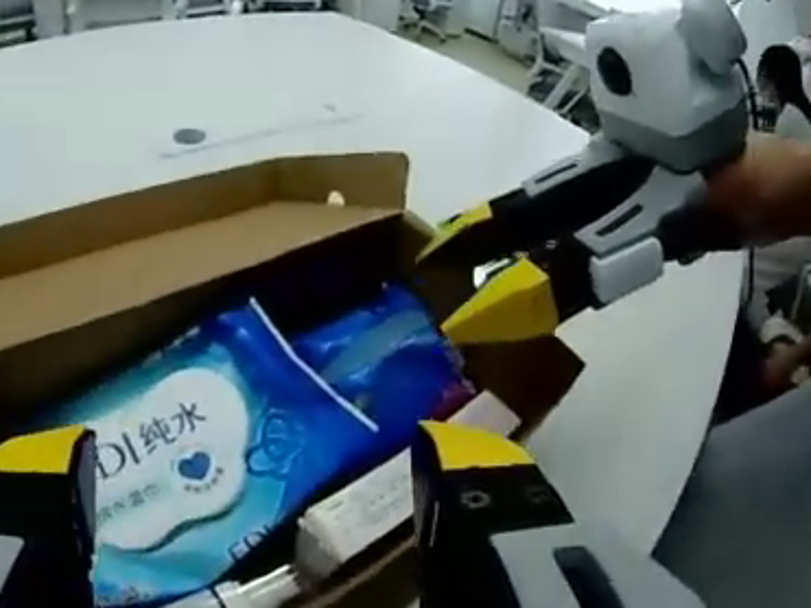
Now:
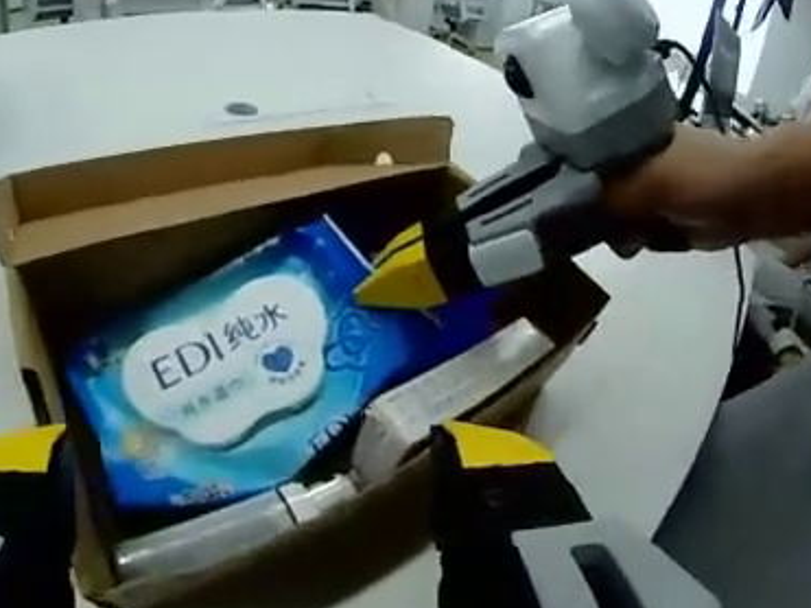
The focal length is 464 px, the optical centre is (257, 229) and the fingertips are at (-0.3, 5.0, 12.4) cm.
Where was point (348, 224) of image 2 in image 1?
[275, 307]
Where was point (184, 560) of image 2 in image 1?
out of view
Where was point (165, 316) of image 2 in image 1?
[81, 412]
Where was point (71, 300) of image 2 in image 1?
out of view
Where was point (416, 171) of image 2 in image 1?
[365, 224]
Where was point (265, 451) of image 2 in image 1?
[185, 556]
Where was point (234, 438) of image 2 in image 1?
[152, 543]
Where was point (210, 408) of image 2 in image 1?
[126, 514]
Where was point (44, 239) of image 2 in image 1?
out of view
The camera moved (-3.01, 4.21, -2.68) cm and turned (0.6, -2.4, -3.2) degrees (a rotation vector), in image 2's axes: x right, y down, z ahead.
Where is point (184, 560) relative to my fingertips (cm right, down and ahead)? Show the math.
Match in image 1: out of view, so can't triangulate
Estimated depth ≈ 15.4 cm
Right of the camera ≈ -3.0 cm
Down from the camera ≈ 13.7 cm
Offset = (right, down, depth) - fingertips = (-3.0, 13.7, 15.4) - (-0.3, 5.0, 12.4) = (-2.7, 8.7, 3.0) cm
Would the fingertips close on that exact spot? no
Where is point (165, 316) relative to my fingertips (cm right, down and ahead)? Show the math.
Match in image 1: (81, 412)
Lens distortion: too large to triangulate
Estimated depth ≈ 23.5 cm
Right of the camera ≈ -4.8 cm
Down from the camera ≈ 4.5 cm
Offset = (right, down, depth) - fingertips = (-4.8, 4.5, 23.5) - (-0.3, 5.0, 12.4) = (-4.5, -0.5, 11.1) cm
Would the fingertips close on that exact spot? no
